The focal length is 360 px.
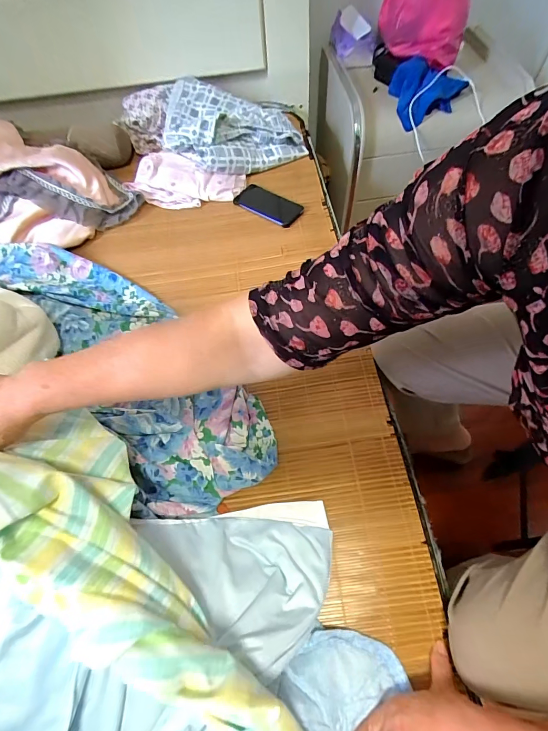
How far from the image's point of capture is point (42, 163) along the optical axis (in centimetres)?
78.3

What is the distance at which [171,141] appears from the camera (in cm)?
82.9

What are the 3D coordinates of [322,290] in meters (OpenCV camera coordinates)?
(0.035, -0.054, 0.258)

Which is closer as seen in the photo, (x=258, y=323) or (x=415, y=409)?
(x=258, y=323)

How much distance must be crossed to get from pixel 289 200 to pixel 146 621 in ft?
2.746

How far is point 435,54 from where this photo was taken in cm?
91.1

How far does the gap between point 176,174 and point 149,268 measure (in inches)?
10.16

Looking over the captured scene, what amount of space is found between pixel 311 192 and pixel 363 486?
679 millimetres

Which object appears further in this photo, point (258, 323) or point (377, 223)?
point (258, 323)

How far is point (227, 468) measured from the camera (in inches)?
19.94

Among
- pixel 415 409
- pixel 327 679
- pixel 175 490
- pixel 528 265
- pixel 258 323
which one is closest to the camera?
pixel 528 265

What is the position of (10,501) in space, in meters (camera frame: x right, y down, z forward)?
(-0.211, 0.109, 0.287)

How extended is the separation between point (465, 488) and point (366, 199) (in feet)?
2.767

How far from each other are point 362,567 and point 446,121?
3.500ft

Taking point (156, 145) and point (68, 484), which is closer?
point (68, 484)

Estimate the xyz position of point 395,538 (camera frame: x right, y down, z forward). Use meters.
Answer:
(0.162, 0.231, 0.478)

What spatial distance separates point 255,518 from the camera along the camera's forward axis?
49.6 cm

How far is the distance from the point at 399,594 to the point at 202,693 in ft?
0.879

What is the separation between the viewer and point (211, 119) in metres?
0.804

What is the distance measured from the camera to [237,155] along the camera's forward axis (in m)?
0.844

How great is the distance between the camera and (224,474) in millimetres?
503

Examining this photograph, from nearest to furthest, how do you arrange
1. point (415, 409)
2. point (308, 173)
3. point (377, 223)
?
1. point (377, 223)
2. point (415, 409)
3. point (308, 173)

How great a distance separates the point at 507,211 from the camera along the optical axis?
0.605 ft
